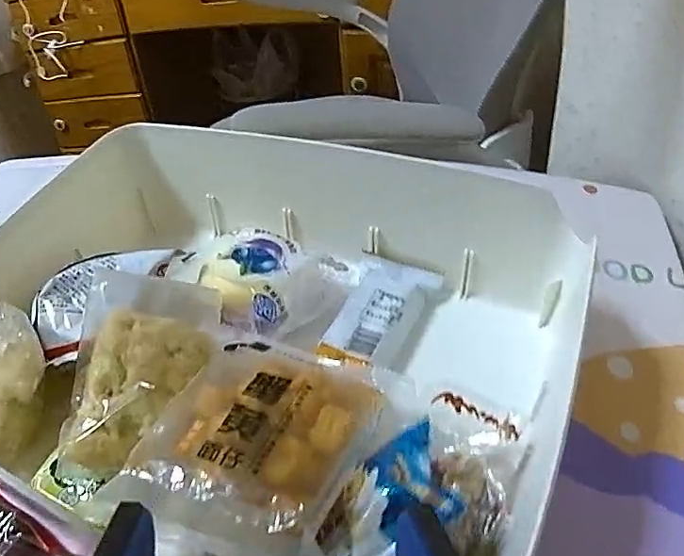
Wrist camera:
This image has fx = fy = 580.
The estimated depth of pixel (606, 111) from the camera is 44 cm.
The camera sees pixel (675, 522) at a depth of 24 cm.
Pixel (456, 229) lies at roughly 33 cm from the camera.
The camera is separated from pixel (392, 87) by 116 cm.
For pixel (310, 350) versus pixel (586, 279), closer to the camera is pixel (586, 279).
